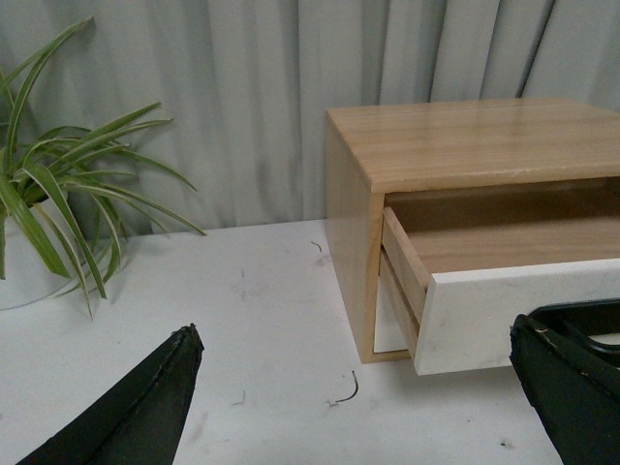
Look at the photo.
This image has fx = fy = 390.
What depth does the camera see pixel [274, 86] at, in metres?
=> That's 0.543m.
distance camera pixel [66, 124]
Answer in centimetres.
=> It's 52.8cm away.
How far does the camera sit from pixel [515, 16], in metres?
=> 0.520m.
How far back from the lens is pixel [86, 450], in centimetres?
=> Close to 6.1cm.
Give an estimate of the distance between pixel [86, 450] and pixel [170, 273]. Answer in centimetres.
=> Best guess: 51.8cm.
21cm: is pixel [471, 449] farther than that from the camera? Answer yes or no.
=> yes
